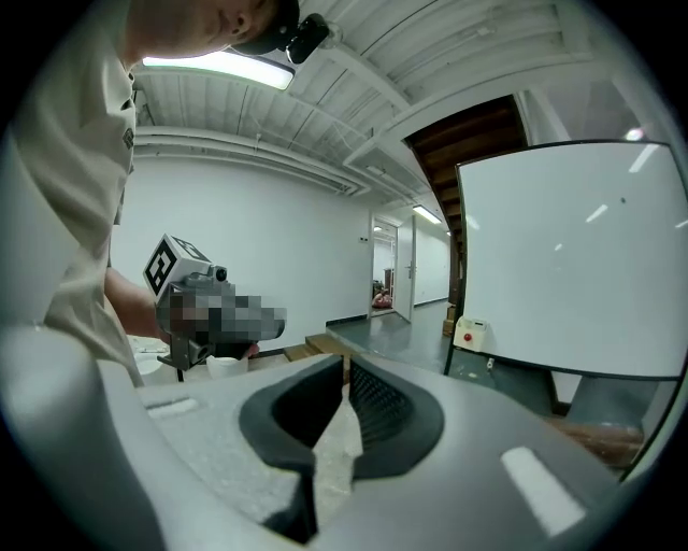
In camera coordinates, the eraser seen at column 471, row 334 has a depth of 0.5 m.
Checking the point at column 274, row 253 against the point at column 477, row 242, the farther from the camera turns out to be the point at column 274, row 253.
Out of the point at column 390, row 223 and the point at column 438, row 276, closest to the camera is the point at column 390, row 223.
The point at column 466, row 186 lies at roughly 0.6 m from the camera.
A string stretched from the point at column 477, row 242 to the point at column 447, row 166 would measure 1.8 m.
The z-distance from the camera to the point at column 355, row 333 is 2.3 m.
Looking through the camera, the point at column 447, row 166 is about 1.6 m away.
